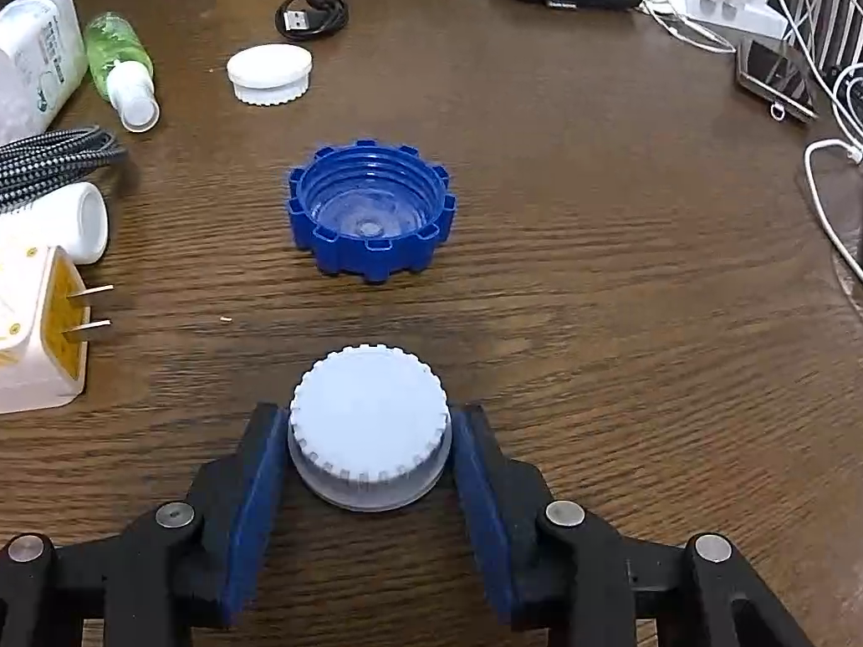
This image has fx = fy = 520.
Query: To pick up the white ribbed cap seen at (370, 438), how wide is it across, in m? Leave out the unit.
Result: 0.036
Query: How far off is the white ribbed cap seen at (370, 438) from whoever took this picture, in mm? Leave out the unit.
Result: 111
